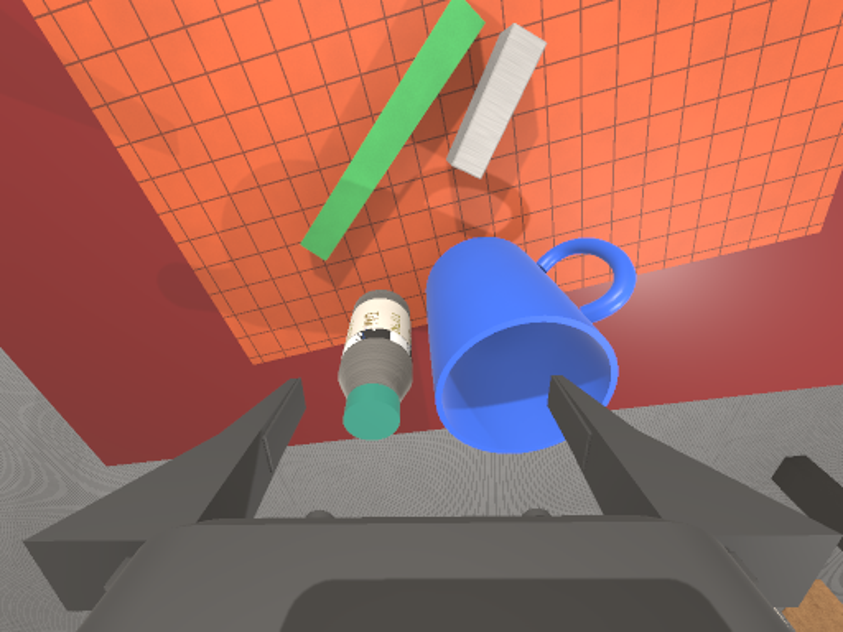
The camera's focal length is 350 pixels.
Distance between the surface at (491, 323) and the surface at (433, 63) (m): 0.14 m
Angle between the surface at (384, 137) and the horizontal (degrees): 0 degrees
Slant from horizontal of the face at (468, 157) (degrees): 1 degree
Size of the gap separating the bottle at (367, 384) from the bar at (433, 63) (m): 0.04 m
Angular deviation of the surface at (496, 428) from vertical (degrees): 0 degrees
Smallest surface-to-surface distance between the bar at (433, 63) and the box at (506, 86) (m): 0.01 m
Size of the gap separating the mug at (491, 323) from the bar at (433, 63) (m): 0.07 m
